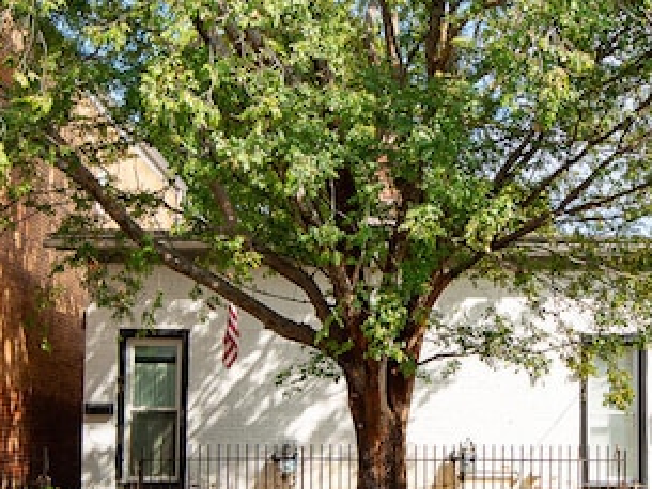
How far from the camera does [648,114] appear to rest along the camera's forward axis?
9.57 meters

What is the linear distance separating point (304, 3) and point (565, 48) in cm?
205

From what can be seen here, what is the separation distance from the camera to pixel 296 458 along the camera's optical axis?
1555cm

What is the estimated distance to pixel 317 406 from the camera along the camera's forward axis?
53.1ft

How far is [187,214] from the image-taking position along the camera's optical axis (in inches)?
362

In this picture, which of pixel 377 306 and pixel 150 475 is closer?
pixel 377 306

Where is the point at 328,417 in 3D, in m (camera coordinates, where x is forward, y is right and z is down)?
(16.17, 0.03, 2.62)

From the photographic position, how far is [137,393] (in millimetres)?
16326

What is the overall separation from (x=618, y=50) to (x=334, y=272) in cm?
308

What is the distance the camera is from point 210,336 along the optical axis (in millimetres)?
16360

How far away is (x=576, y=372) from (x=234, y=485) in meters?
6.11

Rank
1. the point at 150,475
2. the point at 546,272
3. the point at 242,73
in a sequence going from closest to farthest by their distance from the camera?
1. the point at 242,73
2. the point at 546,272
3. the point at 150,475

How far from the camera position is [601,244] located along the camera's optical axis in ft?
37.4

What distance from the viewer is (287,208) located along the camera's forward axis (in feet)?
31.3

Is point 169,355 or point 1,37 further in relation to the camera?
point 169,355

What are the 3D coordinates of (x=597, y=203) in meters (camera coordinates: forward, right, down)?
(10.22, 2.60, -0.39)

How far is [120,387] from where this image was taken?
640 inches

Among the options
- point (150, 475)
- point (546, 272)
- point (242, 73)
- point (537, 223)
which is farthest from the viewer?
point (150, 475)

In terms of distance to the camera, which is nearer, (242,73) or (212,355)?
(242,73)

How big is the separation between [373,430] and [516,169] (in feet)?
9.42

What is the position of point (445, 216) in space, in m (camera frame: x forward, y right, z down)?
(8.84, 0.99, -0.23)

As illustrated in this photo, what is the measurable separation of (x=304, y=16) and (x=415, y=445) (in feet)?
29.8

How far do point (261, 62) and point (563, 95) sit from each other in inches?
94.1
